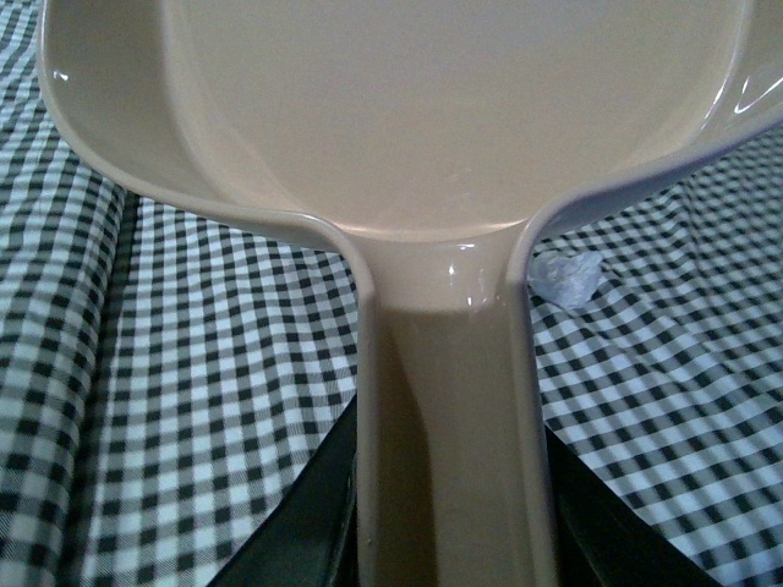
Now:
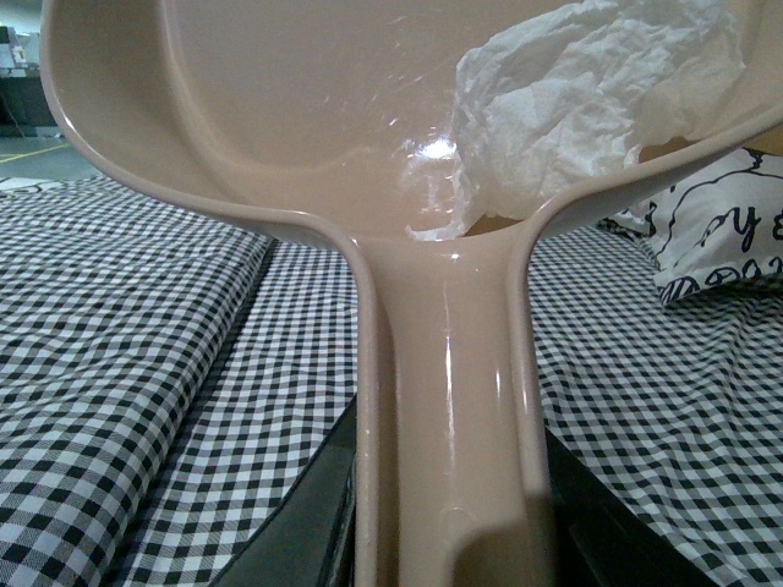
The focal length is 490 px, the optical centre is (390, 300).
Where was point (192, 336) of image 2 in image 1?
[81, 209]
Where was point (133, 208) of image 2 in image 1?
out of view
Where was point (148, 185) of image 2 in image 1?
moved
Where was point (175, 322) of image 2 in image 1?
[49, 191]
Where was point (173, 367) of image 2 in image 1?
[68, 254]
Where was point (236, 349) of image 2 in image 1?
[140, 215]
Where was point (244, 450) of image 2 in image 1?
[189, 341]
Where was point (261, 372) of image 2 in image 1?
[181, 241]
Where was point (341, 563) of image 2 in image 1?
on the gripper
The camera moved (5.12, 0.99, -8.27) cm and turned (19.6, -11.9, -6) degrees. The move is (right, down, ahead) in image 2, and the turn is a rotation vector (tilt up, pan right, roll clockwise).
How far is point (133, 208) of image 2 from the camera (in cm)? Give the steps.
In image 1: out of view, so can't triangulate
Depth ≈ 92.1 cm
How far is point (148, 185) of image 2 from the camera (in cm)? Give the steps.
In image 1: it moved, so can't triangulate
Depth ≈ 9.8 cm
